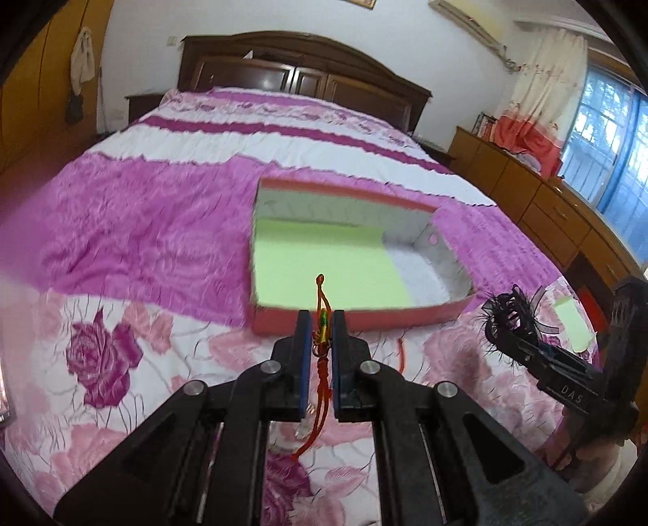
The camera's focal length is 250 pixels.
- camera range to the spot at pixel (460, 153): 192.0 centimeters
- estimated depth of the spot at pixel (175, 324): 19.9 centimeters
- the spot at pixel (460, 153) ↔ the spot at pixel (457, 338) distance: 227.8 centimeters
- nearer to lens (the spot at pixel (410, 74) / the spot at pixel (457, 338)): the spot at pixel (457, 338)
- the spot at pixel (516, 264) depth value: 49.6 centimeters
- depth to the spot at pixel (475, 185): 176.4 centimeters
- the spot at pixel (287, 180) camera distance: 29.1 centimeters
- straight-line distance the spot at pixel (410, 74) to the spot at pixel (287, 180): 211.1 centimeters
